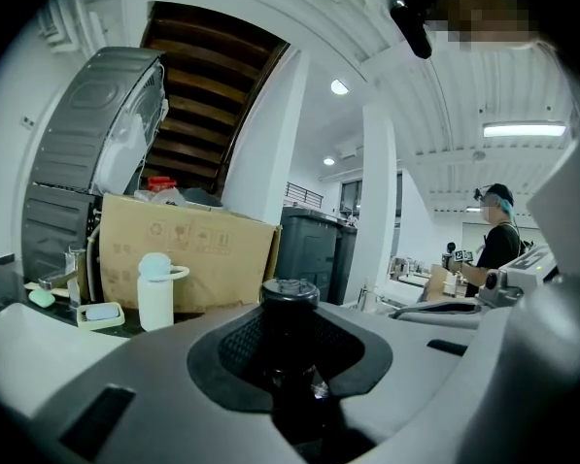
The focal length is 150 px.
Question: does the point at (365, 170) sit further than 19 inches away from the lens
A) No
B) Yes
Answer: B) Yes

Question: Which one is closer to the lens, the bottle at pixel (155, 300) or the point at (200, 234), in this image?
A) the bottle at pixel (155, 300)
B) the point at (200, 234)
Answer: A) the bottle at pixel (155, 300)

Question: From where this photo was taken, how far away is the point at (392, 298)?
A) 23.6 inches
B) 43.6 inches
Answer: B) 43.6 inches

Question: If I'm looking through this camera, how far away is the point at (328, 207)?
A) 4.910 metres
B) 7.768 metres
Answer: B) 7.768 metres

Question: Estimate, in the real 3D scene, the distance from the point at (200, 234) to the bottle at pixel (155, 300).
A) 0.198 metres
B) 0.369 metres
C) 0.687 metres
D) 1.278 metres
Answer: A) 0.198 metres

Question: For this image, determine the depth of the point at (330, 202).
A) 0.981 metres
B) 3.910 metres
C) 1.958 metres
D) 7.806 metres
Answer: D) 7.806 metres

